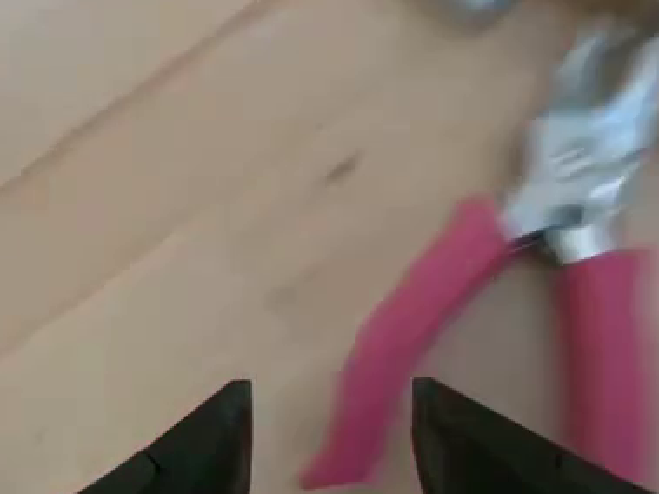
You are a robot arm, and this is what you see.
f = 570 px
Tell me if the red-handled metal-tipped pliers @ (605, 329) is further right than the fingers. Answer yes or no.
yes
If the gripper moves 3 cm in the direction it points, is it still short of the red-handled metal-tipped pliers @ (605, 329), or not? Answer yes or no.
no
